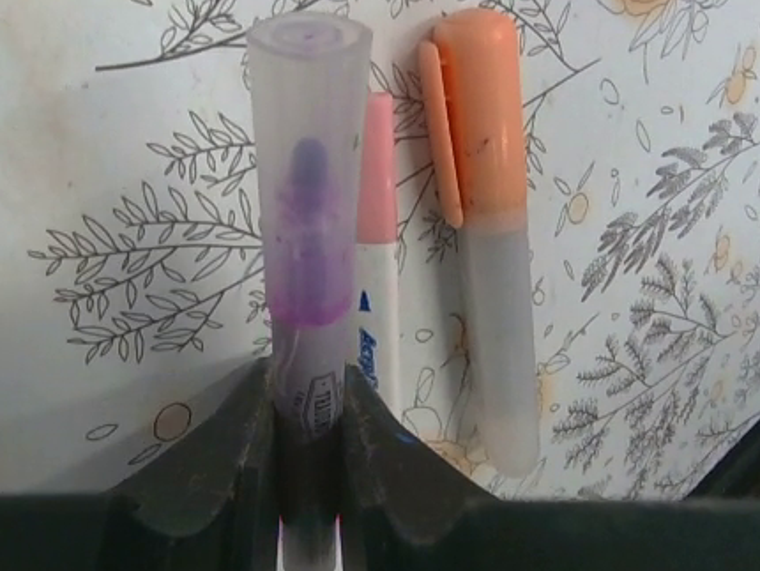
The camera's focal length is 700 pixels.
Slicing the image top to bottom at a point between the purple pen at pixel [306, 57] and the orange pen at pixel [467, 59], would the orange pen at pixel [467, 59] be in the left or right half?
right
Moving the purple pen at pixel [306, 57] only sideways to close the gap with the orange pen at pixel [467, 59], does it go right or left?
right
